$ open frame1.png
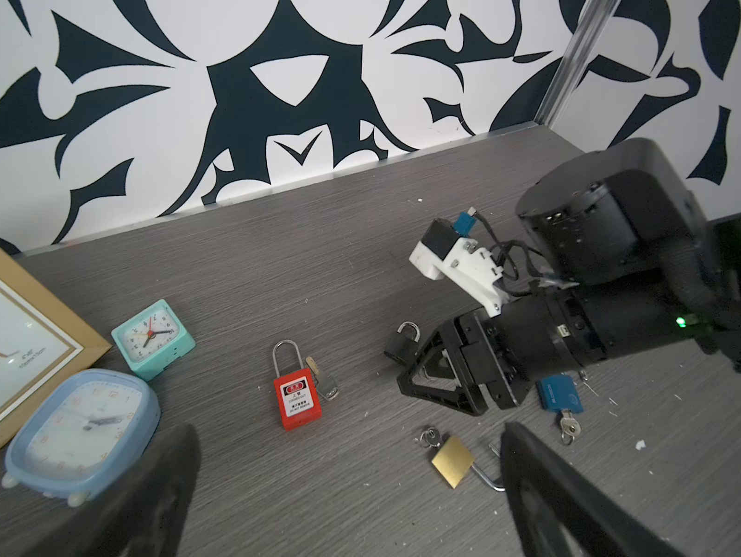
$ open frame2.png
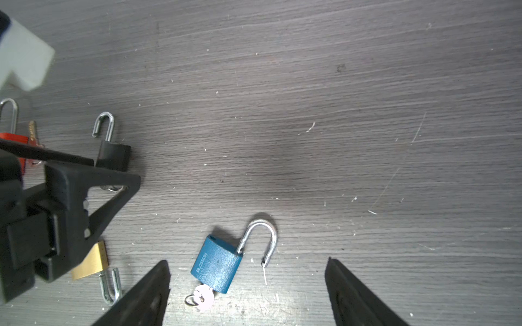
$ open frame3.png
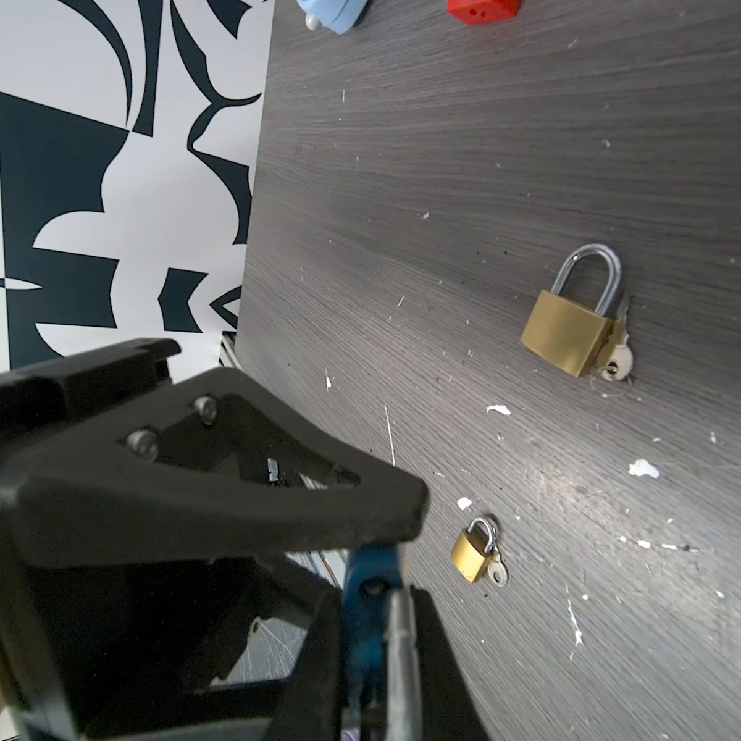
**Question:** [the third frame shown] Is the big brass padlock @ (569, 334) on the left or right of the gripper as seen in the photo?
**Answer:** right

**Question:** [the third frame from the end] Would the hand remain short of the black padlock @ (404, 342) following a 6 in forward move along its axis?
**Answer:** yes

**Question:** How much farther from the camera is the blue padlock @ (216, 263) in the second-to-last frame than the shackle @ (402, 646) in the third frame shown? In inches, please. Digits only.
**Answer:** 4

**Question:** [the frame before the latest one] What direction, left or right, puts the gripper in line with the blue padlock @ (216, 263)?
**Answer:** left

